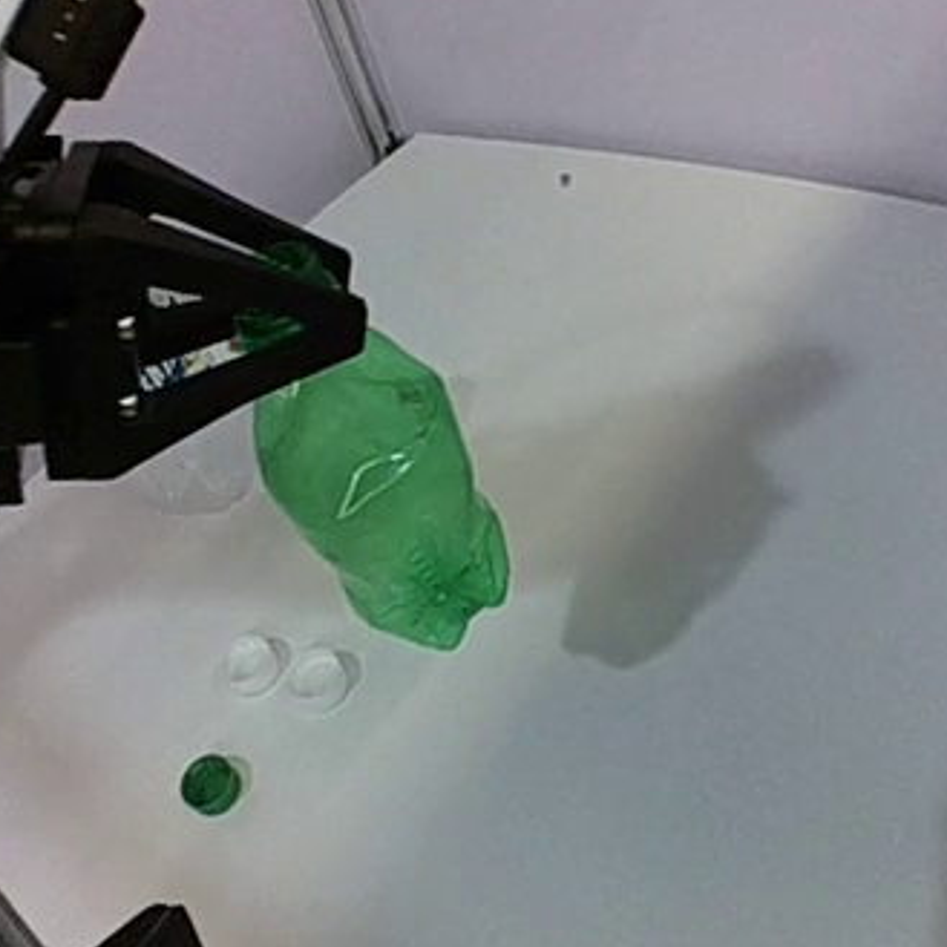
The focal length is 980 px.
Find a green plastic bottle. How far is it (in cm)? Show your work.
Pixel: (364, 461)
Edges: (317, 548), (466, 455)
Apparent size = √((466 - 317)² + (548 - 455)²) = 176 px
Actual size ≈ 5.5 cm
Depth = focal length × actual size / apparent size = 980 × 5.5 / 176 = 30.6 cm
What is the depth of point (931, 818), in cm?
37.2
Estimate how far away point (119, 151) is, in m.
0.236
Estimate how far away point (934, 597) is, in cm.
44.4
